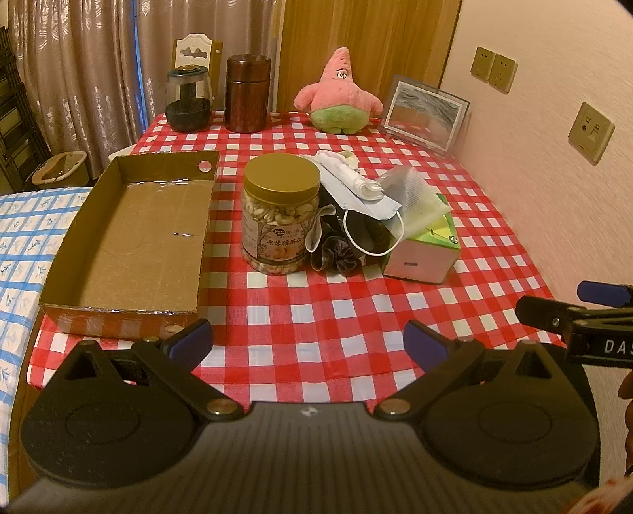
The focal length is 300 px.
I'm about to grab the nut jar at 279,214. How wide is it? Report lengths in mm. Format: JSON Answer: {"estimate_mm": 105}
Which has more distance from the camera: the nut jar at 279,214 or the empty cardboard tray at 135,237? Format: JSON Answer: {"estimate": "empty cardboard tray"}
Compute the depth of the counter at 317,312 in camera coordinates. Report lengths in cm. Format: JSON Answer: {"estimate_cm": 36.2}
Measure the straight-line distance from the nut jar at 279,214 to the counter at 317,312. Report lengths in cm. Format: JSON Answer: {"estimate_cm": 13.0}
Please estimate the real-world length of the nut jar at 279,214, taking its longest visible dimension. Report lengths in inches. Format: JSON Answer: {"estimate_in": 6.2}
